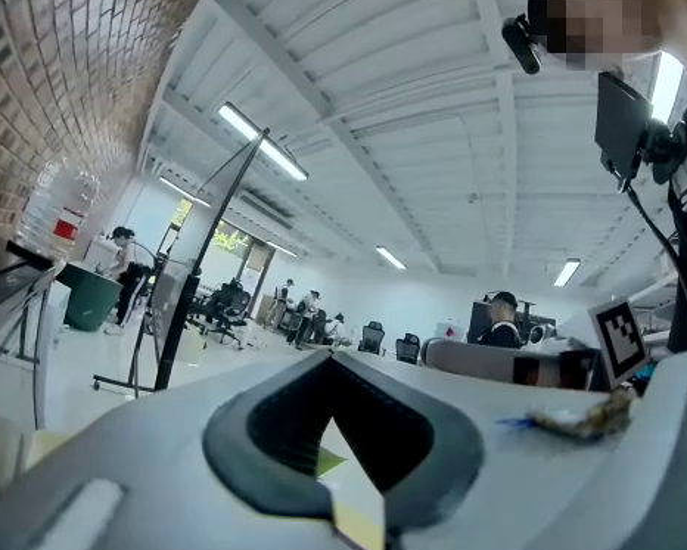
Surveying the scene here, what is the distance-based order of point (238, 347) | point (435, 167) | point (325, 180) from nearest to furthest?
point (435, 167), point (325, 180), point (238, 347)

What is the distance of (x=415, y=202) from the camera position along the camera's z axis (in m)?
2.950

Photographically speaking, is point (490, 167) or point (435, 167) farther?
point (435, 167)

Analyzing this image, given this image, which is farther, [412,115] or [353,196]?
[353,196]

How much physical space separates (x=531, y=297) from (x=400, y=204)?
3.145 meters

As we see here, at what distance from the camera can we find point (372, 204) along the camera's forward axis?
10.889 ft

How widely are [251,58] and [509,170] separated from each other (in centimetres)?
259.6

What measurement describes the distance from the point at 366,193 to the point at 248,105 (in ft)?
6.389

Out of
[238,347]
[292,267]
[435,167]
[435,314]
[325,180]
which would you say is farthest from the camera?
[292,267]

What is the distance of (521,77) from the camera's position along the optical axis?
893mm

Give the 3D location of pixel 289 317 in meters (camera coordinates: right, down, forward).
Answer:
(-1.124, 0.910, 4.641)

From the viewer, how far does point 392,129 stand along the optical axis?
5.952 feet

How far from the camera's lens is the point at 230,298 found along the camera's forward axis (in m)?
3.965

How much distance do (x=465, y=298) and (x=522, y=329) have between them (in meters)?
1.935

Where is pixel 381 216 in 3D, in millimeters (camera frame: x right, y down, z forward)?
(636, -990, 3608)

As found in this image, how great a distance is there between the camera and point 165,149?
3.149 meters

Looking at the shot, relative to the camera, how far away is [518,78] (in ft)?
2.996

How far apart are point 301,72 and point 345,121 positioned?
649 mm

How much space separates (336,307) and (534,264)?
4.053 metres

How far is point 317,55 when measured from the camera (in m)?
1.250

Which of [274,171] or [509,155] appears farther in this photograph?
[274,171]

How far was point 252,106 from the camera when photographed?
1.982 m

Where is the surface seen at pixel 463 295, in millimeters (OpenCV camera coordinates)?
(2346, 460, 4063)
